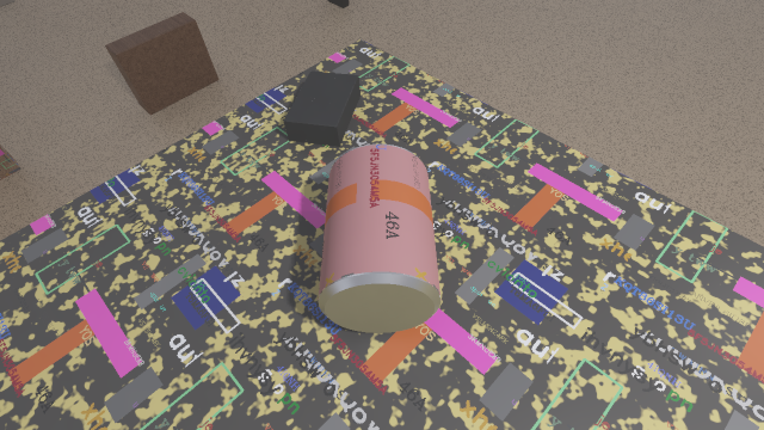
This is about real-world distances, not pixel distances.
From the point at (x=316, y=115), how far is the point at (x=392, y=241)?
194 mm
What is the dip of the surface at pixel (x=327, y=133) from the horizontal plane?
90 deg
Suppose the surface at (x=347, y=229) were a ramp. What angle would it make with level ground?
28 deg
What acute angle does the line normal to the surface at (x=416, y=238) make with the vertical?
40 deg
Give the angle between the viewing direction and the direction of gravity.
38 deg
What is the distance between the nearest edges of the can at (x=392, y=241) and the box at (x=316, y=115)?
75 mm
